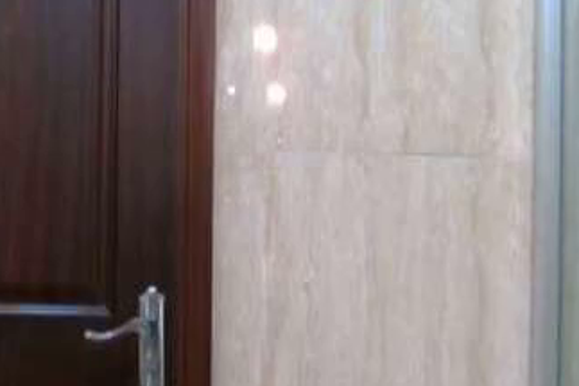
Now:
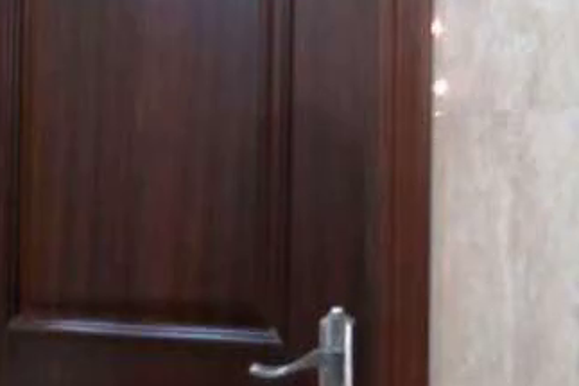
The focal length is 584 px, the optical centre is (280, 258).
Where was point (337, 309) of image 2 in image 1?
[153, 288]
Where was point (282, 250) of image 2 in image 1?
[109, 245]
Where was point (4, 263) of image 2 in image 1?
out of view
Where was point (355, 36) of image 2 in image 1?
[165, 87]
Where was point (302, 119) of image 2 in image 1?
[124, 146]
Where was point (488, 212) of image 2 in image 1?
[250, 221]
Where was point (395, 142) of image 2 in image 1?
[187, 171]
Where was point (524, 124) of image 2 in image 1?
[273, 163]
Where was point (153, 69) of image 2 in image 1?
[2, 97]
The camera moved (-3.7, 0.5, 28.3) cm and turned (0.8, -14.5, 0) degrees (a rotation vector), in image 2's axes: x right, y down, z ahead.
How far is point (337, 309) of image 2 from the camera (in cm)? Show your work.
In image 1: (153, 288)
Lens distortion: small, but non-square pixels can throw off triangulation
Depth by eye ≈ 74.5 cm
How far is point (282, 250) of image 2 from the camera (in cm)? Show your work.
In image 1: (109, 245)
Lens distortion: small
Corrected for the turn = (109, 245) rotated by (-0.8, 14.5, 0) degrees = (261, 254)
Shift in x = 261 − 282 = -21 px
Pixels from centre = 261 − 280 = -19 px
Depth = (focal length × move right − pixels from centre × move ahead) ÷ shift = (584 × (-3.7) − (-19) × 28.3) ÷ (-21) = (-2160.8 − (-537.7)) ÷ (-21) = -1623.1 ÷ (-21) = 77.3 cm
